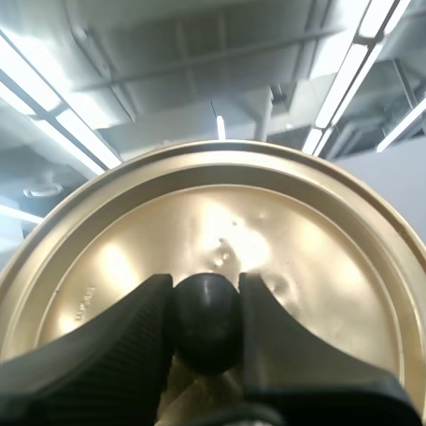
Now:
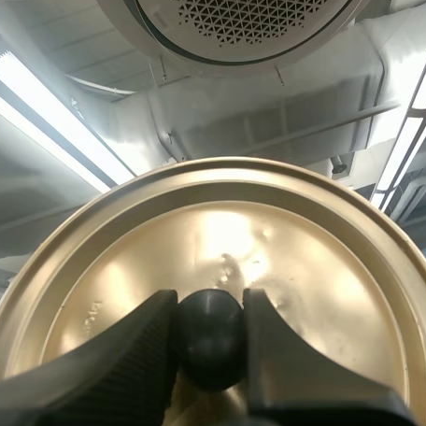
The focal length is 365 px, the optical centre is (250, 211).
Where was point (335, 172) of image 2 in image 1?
[275, 103]
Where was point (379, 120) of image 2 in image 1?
[324, 46]
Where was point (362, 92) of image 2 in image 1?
[309, 9]
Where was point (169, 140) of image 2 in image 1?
[86, 41]
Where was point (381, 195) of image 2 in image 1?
[319, 132]
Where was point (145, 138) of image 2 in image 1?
[55, 34]
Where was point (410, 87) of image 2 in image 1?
[359, 9]
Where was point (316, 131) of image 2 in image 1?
[257, 50]
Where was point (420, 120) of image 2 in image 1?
[365, 49]
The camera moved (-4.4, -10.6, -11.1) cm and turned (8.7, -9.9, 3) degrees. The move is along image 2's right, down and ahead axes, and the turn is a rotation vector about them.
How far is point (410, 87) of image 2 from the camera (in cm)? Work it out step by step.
Same point in image 1: (359, 9)
Lens distortion: small
With the camera's turn undone = (359, 9) rotated by (-8.7, 9.9, -3) degrees = (412, 59)
Disparity in y = 59 − 87 = -28 px
Pixels from centre = 59 − 211 = -152 px
Depth = (focal length × move down − pixels from centre × move ahead) ÷ disparity = (365 × (-10.6) − (-152) × (-11.1)) ÷ (-28) = (-3869 − 1687.2) ÷ (-28) = -5556.2 ÷ (-28) = 198.4 cm
